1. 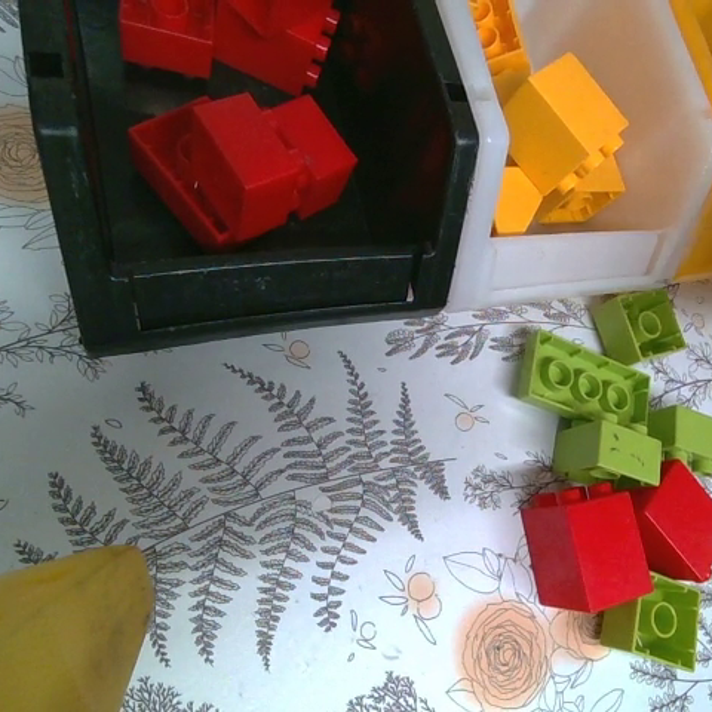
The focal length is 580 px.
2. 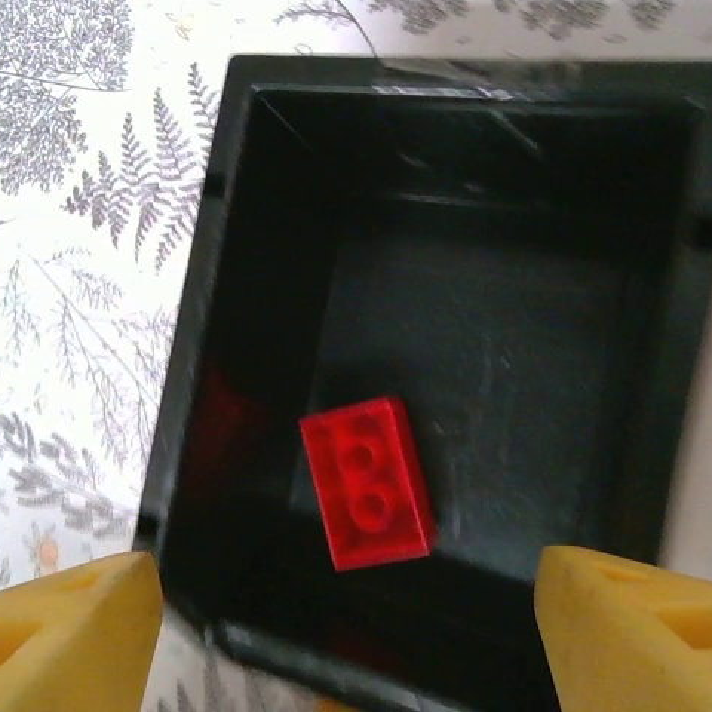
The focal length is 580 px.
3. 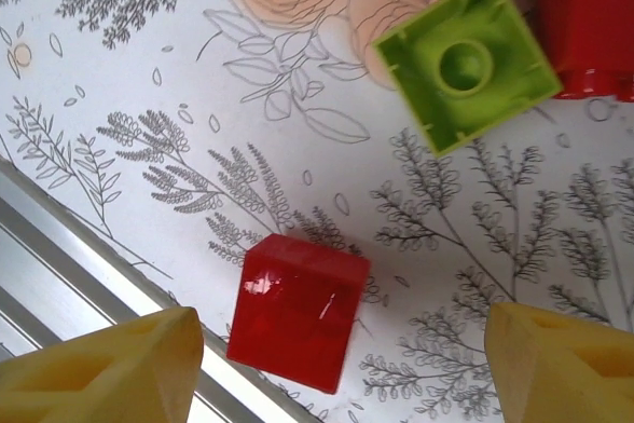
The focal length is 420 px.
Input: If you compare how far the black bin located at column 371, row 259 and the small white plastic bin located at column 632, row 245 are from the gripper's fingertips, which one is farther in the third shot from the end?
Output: the small white plastic bin
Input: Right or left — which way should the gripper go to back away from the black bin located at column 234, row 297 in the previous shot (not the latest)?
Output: right
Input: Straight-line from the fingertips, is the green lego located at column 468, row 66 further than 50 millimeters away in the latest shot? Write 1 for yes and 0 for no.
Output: 1
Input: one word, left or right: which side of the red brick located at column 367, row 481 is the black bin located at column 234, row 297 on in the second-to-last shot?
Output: left
